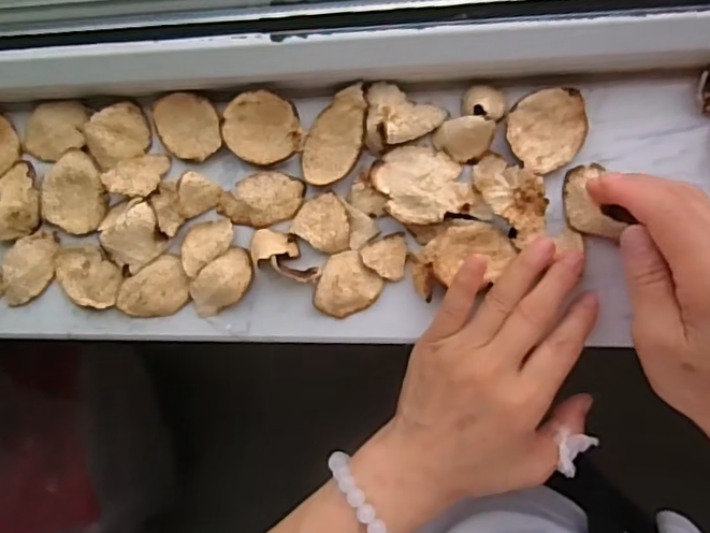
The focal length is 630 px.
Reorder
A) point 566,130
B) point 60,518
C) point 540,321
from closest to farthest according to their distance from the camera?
point 540,321, point 566,130, point 60,518

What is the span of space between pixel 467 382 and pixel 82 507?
72.1cm

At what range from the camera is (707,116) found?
0.37 meters

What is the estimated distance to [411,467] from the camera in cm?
35.3

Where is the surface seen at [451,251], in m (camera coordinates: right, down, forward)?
(0.056, -0.008, 0.368)

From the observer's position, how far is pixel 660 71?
37.1 centimetres

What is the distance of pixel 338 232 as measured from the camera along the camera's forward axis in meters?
0.38

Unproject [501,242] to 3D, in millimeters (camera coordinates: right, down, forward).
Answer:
(83, -14, 365)

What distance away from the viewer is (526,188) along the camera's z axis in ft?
1.17

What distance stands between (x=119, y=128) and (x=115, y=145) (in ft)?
0.04

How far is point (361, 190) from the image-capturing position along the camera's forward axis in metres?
0.38

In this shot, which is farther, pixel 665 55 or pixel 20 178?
pixel 20 178

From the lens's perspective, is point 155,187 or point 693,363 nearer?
point 693,363

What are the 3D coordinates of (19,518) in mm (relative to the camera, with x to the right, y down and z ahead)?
(-468, 352, 844)

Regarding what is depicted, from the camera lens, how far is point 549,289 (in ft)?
1.12

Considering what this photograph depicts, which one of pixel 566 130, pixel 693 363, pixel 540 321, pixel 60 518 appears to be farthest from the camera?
pixel 60 518

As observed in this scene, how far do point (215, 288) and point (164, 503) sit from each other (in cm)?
77.1

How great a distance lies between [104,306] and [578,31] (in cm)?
32.2

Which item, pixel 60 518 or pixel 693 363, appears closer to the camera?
pixel 693 363

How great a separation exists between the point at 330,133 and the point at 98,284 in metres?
0.18

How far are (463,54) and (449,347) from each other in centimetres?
16.5

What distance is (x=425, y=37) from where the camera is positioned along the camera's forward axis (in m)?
0.35

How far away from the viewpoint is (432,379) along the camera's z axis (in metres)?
0.36
